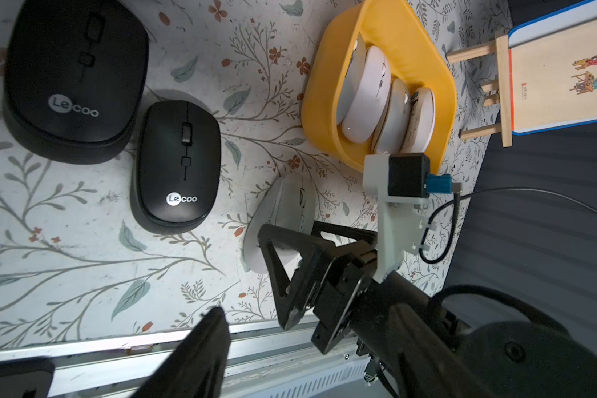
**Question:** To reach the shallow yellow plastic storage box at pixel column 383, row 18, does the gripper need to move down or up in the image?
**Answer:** up

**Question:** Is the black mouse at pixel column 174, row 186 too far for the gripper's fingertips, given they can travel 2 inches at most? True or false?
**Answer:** true

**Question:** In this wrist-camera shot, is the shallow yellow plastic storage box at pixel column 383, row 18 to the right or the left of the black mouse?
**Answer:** right

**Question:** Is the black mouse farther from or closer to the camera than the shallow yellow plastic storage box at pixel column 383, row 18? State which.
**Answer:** closer

